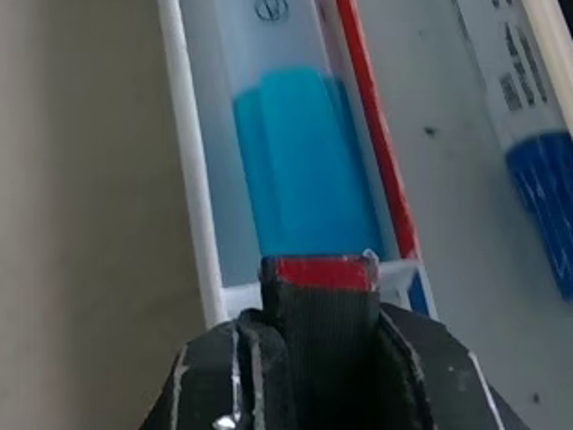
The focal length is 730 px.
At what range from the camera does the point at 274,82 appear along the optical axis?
0.149 m

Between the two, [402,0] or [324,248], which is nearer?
[324,248]

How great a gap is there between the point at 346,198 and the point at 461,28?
55 mm

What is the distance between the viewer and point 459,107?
16.4 centimetres

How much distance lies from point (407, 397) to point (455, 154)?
0.314 feet

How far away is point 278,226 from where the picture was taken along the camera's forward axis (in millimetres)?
138

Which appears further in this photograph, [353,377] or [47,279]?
[47,279]

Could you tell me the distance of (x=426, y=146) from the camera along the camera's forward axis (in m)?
0.161

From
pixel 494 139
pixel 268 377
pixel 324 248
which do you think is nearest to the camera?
pixel 268 377

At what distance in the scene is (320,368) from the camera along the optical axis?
86 mm

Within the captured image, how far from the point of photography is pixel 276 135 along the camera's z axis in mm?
145

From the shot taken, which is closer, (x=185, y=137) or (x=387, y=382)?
(x=387, y=382)

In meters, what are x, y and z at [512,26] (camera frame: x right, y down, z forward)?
(0.047, -0.039, 0.157)

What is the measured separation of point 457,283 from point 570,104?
4.1 cm

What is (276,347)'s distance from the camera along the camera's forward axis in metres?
0.080

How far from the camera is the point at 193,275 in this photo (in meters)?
0.147

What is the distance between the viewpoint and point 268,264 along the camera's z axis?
0.092m

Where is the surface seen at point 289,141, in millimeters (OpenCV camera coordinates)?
(0, -14, 145)

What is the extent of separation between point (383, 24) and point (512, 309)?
2.72 inches

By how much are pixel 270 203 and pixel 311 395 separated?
0.059m

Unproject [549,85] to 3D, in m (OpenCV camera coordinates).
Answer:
(0.052, -0.025, 0.150)

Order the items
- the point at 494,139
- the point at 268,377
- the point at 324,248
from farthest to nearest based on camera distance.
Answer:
the point at 494,139, the point at 324,248, the point at 268,377

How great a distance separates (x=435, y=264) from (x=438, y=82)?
42 mm
